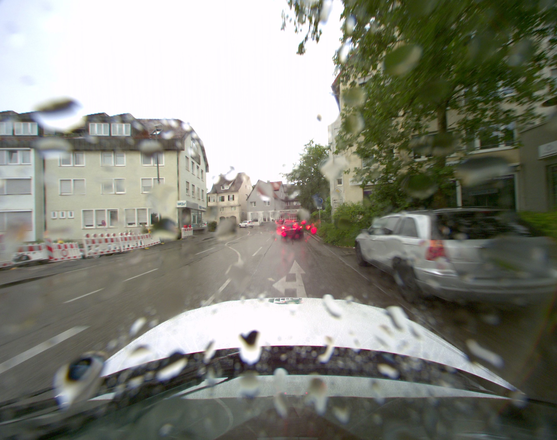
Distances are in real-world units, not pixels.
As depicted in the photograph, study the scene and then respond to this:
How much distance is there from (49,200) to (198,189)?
13835mm

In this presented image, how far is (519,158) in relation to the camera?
10.4 m

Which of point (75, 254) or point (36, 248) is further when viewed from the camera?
point (75, 254)

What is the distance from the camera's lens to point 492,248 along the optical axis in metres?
2.96

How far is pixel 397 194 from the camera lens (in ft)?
31.2

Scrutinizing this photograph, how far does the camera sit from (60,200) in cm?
2031

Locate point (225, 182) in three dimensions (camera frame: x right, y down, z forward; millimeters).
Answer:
(-16422, -10247, 59710)

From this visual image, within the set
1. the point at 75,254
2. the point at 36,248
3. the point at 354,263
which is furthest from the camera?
the point at 75,254

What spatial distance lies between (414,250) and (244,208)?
56.6 meters

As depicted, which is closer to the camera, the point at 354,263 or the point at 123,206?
the point at 354,263

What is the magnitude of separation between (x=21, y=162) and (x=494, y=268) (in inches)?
1289

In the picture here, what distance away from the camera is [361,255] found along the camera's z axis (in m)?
6.54

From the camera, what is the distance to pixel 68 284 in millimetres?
10333

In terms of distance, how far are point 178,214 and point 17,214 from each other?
1441 cm

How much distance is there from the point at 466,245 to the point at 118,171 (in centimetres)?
2649

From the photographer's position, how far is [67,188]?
67.2 feet

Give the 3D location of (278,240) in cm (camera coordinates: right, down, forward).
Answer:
(-29, 155, 1533)

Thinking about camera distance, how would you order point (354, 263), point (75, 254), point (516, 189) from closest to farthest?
point (354, 263) → point (516, 189) → point (75, 254)

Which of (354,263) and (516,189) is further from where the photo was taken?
(516,189)

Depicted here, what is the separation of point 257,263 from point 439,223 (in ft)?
18.2

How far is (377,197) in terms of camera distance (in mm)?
8701

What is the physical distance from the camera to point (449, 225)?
3.17 metres

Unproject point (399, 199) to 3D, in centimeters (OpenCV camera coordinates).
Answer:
(478, -78, 849)
